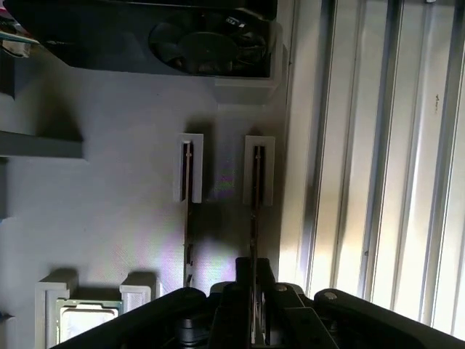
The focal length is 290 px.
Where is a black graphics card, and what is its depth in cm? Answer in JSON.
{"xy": [211, 38], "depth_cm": 10.6}
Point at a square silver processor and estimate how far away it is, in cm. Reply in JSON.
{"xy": [78, 316], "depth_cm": 15.9}
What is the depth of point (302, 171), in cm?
17.1
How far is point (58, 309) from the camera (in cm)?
16.0
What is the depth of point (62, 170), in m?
0.164
